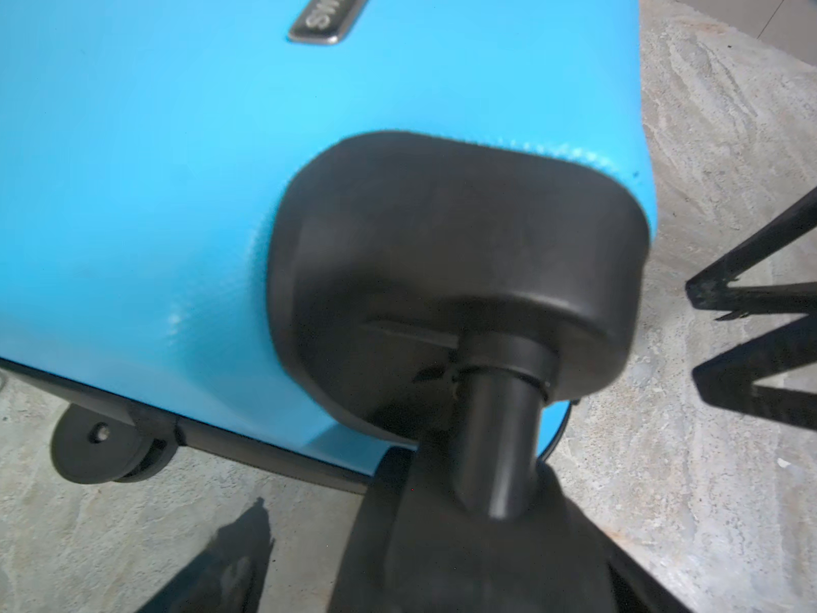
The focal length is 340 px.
[INFO] the black corner cap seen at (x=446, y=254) camera depth: 6.1 cm
[INFO] claw alignment to the black corner cap: 0.6 cm to the right, then 7.1 cm up
